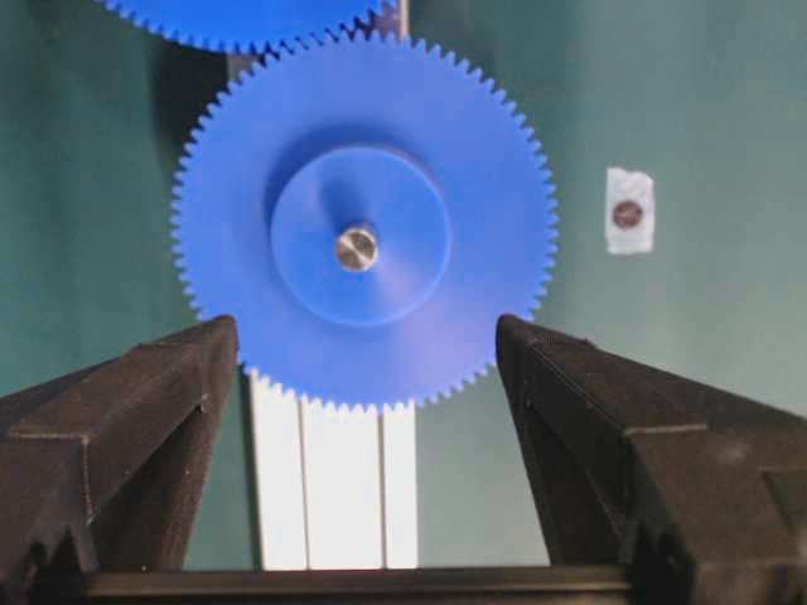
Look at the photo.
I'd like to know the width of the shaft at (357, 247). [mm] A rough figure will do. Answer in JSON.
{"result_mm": 12}
